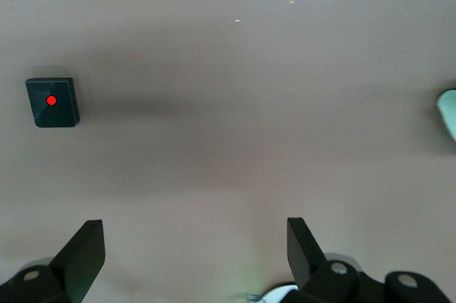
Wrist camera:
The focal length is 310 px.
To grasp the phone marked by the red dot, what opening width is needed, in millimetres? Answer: Approximately 76 mm
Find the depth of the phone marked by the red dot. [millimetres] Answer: Approximately 503 mm
